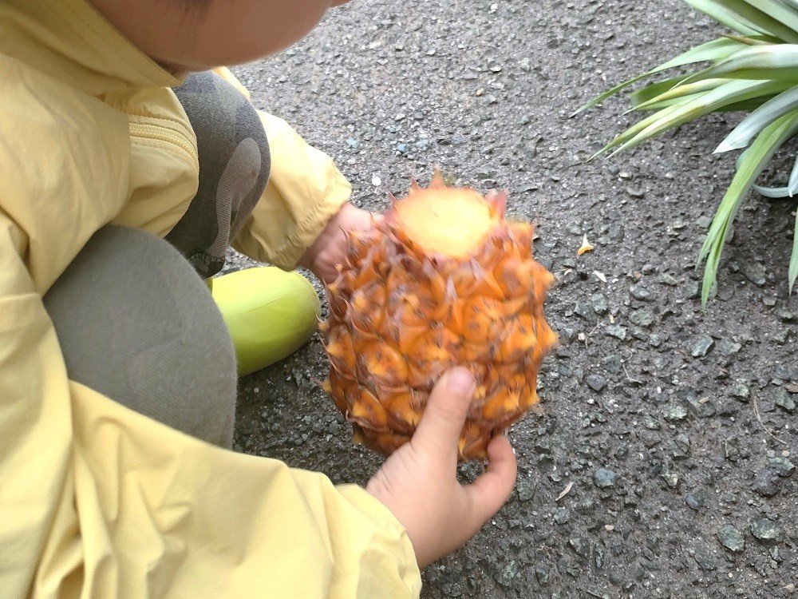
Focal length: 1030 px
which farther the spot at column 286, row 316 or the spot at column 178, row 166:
the spot at column 286, row 316
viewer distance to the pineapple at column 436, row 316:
0.416 metres
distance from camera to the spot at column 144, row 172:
0.432 metres
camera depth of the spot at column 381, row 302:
0.428 metres
